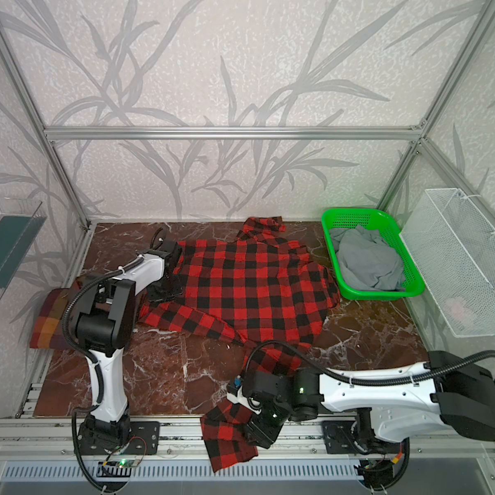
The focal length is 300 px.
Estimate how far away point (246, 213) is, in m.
1.266
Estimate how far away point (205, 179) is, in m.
1.145
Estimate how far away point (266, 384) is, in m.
0.607
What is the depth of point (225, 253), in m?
1.108
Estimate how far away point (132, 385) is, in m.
0.844
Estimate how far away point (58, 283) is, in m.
1.107
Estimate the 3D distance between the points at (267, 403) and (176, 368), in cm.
33.8
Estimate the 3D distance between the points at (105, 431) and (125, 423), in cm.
4.2
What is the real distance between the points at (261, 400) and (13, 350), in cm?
71.1
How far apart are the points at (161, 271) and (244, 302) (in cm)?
37.2
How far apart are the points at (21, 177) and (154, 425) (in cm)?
79.3
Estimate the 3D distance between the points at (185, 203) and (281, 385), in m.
0.812
